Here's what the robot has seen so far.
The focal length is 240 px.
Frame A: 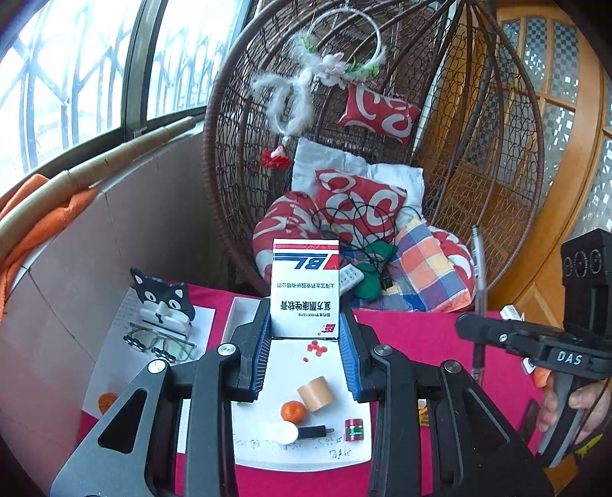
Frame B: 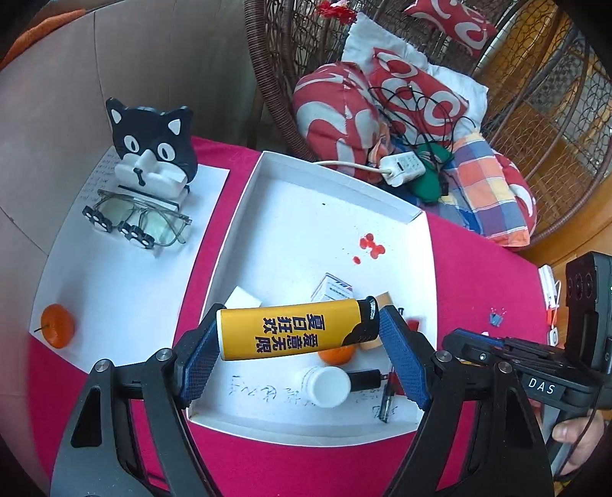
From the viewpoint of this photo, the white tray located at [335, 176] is 29.9 centimeters away.
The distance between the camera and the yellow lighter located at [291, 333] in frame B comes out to 9.4 centimeters.
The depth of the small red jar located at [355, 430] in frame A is 29.2 centimeters.
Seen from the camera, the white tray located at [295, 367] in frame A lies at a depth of 39.0 centimeters.
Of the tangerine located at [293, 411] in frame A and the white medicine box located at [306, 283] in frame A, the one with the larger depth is the tangerine.
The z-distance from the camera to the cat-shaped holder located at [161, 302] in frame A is 35.0 centimeters.
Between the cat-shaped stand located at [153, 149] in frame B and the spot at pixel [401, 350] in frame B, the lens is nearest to the spot at pixel [401, 350] in frame B.
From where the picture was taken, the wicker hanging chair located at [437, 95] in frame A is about 76.8 centimeters away.
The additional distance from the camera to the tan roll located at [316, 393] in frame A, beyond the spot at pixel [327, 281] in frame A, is 21.2 centimeters.
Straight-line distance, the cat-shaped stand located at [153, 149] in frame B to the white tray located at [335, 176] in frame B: 22.6 centimeters.
